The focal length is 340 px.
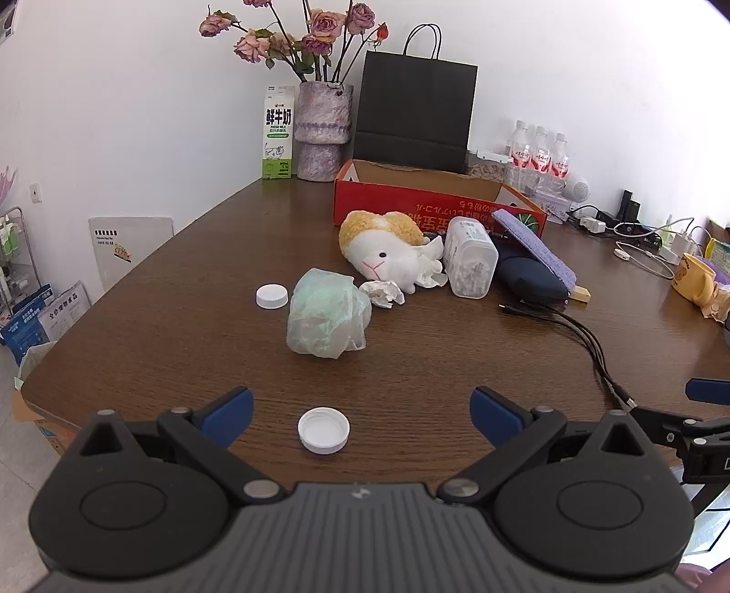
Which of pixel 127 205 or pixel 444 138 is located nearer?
pixel 444 138

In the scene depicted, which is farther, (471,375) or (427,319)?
(427,319)

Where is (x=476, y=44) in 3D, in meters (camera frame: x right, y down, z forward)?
(0.287, -0.656, 0.634)

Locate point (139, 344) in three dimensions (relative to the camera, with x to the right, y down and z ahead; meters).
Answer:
(-0.186, 0.032, 0.240)

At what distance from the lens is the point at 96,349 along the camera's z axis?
0.226m

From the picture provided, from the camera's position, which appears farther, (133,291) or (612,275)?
(612,275)

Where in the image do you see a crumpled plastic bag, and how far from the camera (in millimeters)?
(325,315), 222 millimeters

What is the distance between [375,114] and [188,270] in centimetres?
54.8

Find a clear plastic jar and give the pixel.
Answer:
(471, 257)

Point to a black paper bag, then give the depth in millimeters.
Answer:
(414, 114), 662 millimeters

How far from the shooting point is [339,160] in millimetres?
763

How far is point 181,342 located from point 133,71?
1032 mm

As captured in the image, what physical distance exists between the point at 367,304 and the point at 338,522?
0.188m

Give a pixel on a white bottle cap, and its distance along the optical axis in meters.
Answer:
[324,430], 0.191 meters

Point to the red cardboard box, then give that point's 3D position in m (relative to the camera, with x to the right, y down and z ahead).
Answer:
[387,200], at (0.035, -0.150, 0.466)

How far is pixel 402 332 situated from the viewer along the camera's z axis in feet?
0.951

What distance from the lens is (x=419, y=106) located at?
652 millimetres

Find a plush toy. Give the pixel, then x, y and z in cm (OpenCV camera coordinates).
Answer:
(387, 248), at (2.4, -5.5, 32.5)

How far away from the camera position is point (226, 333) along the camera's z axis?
26.6 centimetres

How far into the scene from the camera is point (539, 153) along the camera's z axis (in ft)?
2.382

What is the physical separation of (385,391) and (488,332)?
0.128 metres

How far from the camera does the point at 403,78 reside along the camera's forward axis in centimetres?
62.5

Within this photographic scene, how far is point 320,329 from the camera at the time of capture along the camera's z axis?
0.225 m
